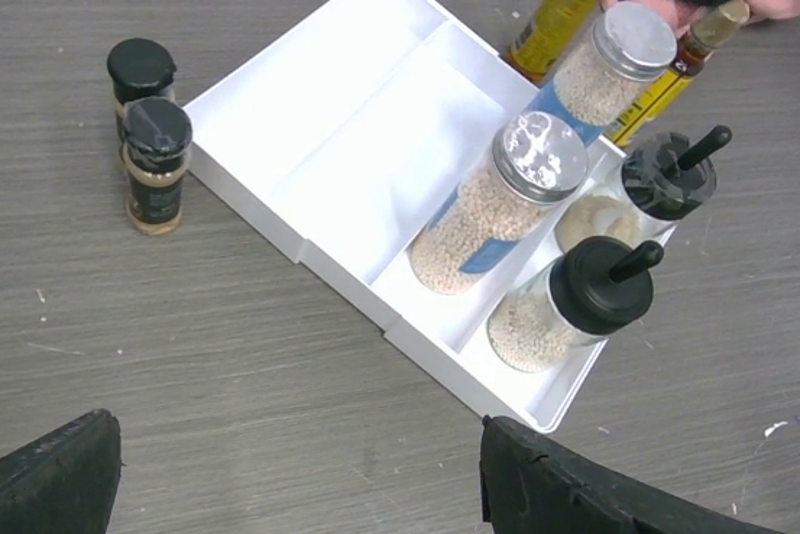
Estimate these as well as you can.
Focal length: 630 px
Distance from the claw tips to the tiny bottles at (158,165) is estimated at 27.7 cm.
